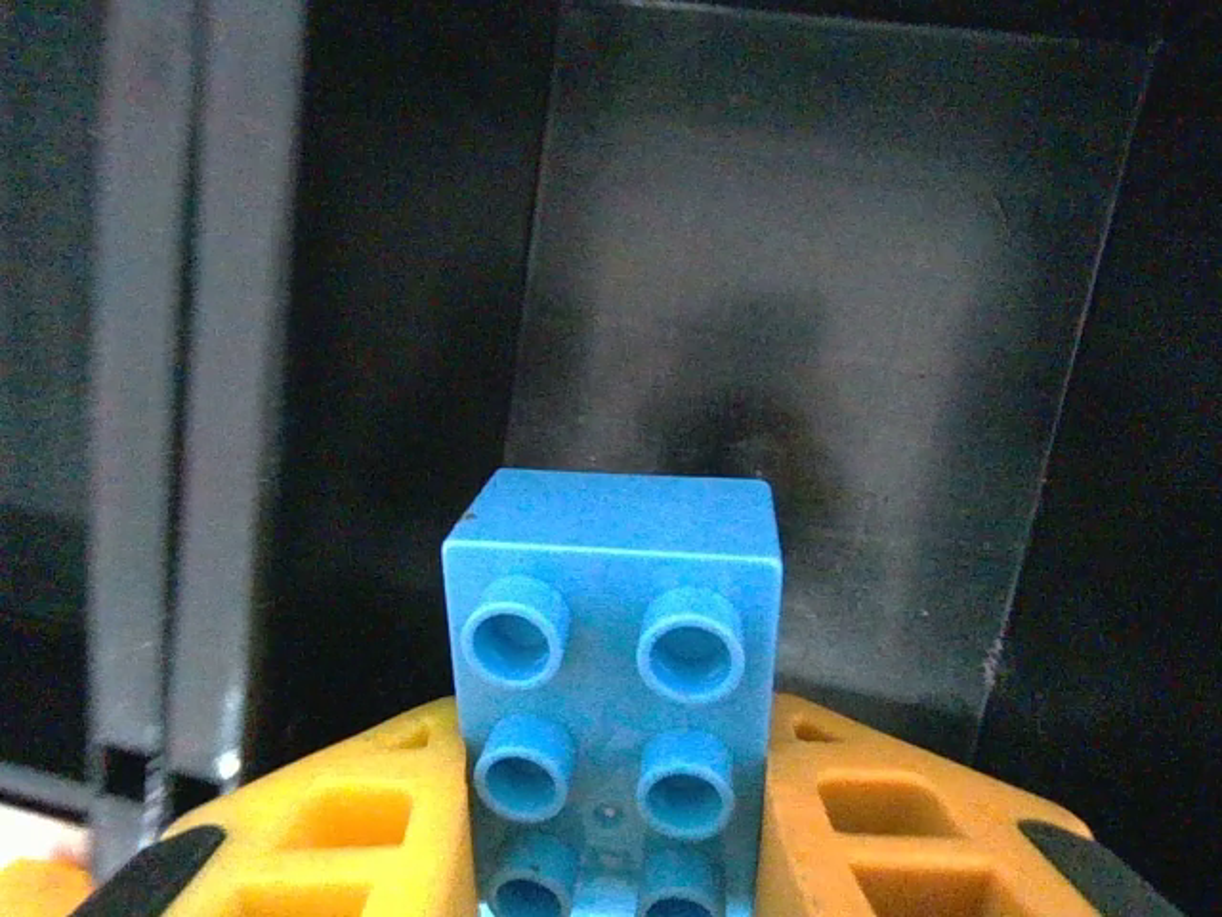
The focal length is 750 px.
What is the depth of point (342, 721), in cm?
9.8
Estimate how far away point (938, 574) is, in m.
0.138
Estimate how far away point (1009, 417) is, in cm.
13.1
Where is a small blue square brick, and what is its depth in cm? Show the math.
Pixel: (613, 600)
Endpoints: (457, 693), (770, 693)
Size in pixels = 770 - 457 = 313 px
Real size ≈ 3.0 cm
Distance = focal length · real size / size in pixels = 750 · 3.0 / 313 = 7.2 cm
